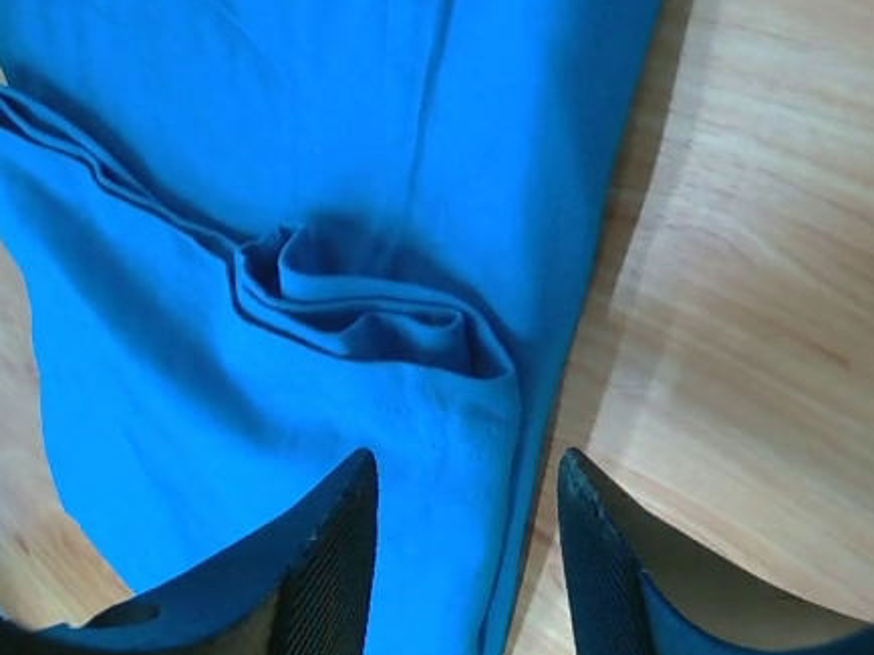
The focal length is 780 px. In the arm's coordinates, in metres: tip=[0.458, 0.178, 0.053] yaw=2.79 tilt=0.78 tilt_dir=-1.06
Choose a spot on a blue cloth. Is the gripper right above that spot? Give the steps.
Blue cloth: at (293, 152)
Going straight down, the gripper lands at: (540, 418)
Error right in the picture ≈ -0.073 m
Error up in the picture ≈ 0.051 m
Picture right, in the arm's axes = (cos(yaw), sin(yaw)) = (cos(2.79), sin(2.79)) = (-0.939, 0.344)
Picture up, in the arm's axes = (-sin(yaw), cos(yaw)) = (-0.344, -0.939)
Move = error right × picture right + error up × picture up = -0.073 × (-0.939, 0.344) + 0.051 × (-0.344, -0.939) = (0.051, -0.073) m
New position = tip + move = (0.458, 0.178) + (0.051, -0.073) = (0.509, 0.105) m
Length of the move = √(0.051² + (-0.073)²) = 0.089 m
Lined up (within 0.02 m)? 0.089 ≥ 0.02, so no
